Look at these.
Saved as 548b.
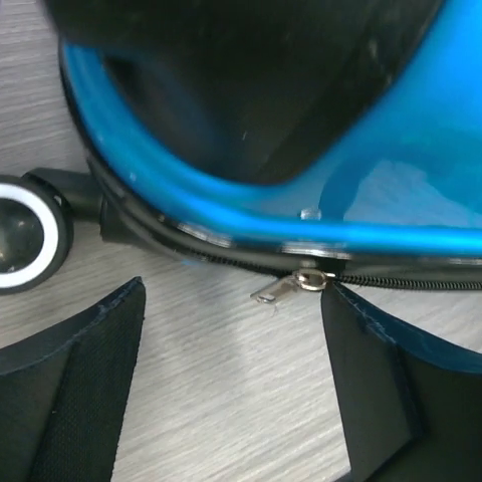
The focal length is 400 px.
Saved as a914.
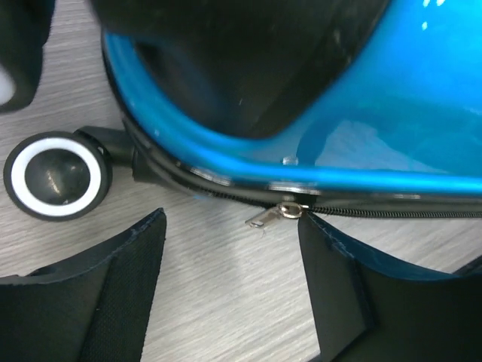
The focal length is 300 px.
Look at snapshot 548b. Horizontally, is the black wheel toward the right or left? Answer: left
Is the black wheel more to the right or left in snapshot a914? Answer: left
